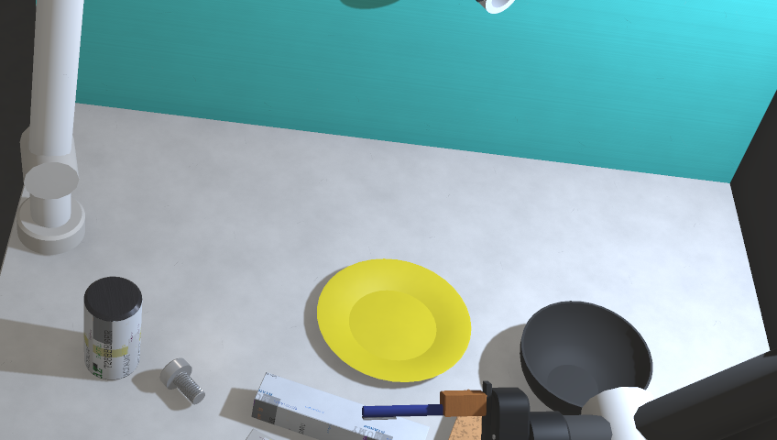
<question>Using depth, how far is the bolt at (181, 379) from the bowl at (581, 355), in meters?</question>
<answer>0.52</answer>
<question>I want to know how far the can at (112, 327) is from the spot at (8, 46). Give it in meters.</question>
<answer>2.03</answer>
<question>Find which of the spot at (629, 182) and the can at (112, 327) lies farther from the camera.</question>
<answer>spot at (629, 182)</answer>
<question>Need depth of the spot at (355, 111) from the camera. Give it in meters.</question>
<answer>1.91</answer>
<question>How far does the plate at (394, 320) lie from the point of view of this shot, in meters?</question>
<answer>1.72</answer>
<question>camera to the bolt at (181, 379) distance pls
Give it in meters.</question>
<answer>1.57</answer>
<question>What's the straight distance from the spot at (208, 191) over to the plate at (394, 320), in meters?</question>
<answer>0.33</answer>
